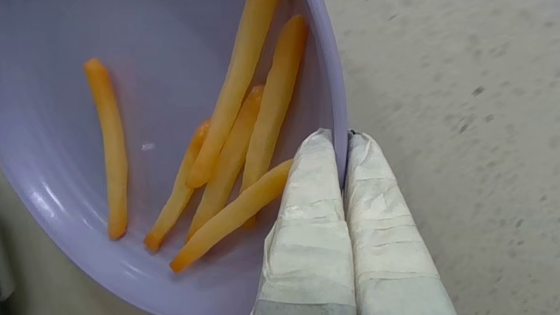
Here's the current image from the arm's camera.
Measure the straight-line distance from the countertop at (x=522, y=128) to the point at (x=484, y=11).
5.4 centimeters
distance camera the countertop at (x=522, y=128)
17.3 centimeters
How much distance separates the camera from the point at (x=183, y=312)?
20.0 centimeters
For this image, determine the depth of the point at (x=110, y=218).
22.5 centimeters
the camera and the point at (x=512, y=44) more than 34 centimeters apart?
No
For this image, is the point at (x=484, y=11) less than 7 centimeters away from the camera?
No
